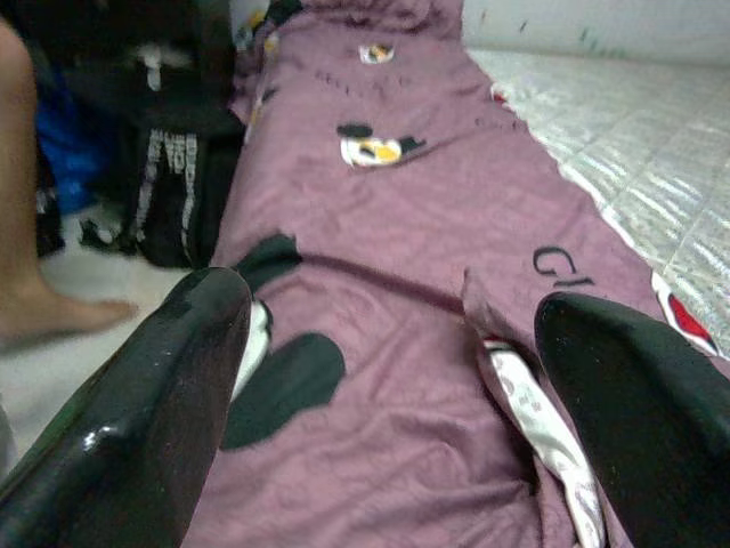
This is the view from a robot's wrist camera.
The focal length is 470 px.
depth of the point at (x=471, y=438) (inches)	11
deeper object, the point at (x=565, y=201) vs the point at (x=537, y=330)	point at (x=565, y=201)
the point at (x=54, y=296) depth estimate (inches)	32
